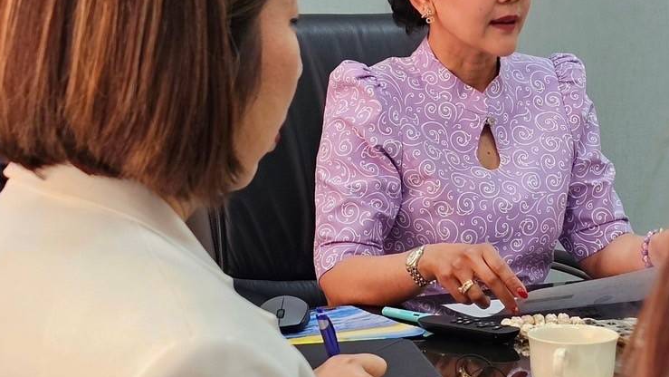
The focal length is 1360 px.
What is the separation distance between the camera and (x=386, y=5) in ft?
12.0

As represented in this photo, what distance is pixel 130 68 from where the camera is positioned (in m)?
0.95

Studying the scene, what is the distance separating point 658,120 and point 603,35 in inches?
14.4

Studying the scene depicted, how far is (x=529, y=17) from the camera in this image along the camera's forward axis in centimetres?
388

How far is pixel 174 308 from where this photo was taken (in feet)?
2.81

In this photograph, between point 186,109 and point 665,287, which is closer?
point 665,287

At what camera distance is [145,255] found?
36.2 inches

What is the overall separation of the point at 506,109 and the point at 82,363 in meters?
1.73

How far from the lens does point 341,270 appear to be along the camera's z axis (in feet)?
7.13

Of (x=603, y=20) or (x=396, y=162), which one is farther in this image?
(x=603, y=20)

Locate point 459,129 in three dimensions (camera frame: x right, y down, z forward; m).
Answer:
(0.22, -0.11, 2.42)

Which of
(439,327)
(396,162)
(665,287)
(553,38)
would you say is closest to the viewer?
(665,287)

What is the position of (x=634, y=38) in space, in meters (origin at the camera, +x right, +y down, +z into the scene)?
(0.91, -0.46, 4.07)

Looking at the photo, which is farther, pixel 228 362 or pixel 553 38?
pixel 553 38

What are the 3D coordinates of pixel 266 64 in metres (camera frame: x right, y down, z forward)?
(-0.05, -0.09, 1.04)

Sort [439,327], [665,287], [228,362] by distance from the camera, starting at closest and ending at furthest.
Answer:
1. [665,287]
2. [228,362]
3. [439,327]

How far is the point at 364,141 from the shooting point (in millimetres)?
2339

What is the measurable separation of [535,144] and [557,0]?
1537 mm

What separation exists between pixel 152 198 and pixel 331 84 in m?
1.44

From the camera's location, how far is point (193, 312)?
85 centimetres

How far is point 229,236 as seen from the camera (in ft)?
8.15

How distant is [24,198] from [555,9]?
3071mm

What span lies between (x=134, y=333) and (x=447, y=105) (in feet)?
5.38
